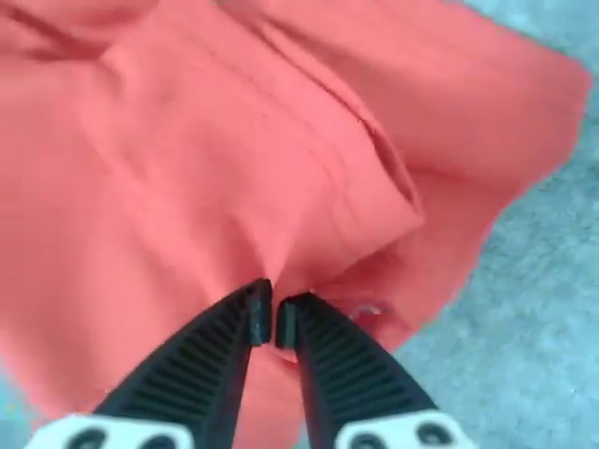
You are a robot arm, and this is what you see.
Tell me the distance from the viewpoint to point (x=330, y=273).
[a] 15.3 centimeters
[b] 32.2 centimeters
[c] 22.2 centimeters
[a]
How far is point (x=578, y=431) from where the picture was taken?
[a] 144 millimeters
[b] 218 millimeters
[b]
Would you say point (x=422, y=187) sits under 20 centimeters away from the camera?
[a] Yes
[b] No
[a]
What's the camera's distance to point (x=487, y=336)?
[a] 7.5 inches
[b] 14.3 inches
[a]
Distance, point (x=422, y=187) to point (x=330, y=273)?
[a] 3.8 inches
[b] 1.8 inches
[b]
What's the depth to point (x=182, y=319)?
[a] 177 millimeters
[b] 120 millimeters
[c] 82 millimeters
[a]
